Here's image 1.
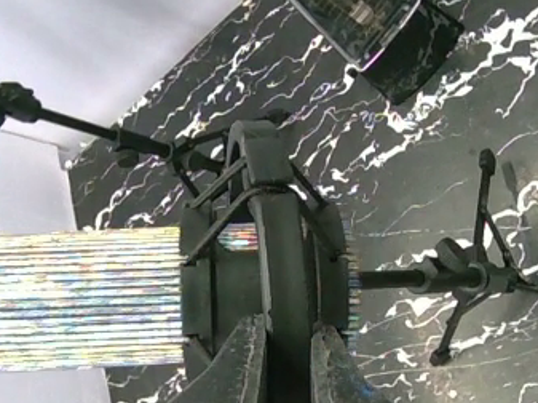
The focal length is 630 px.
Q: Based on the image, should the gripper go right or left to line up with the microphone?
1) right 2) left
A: 1)
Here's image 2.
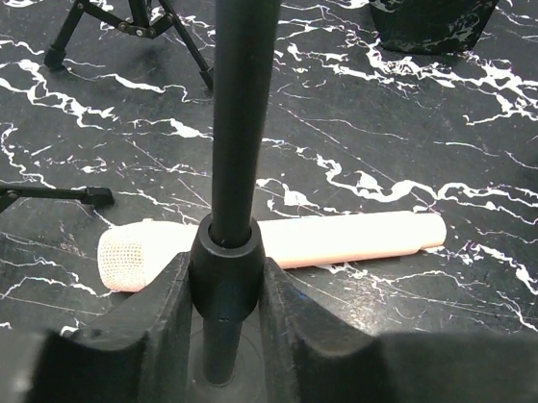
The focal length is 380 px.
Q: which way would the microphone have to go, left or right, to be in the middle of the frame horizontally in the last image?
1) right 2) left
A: 1)
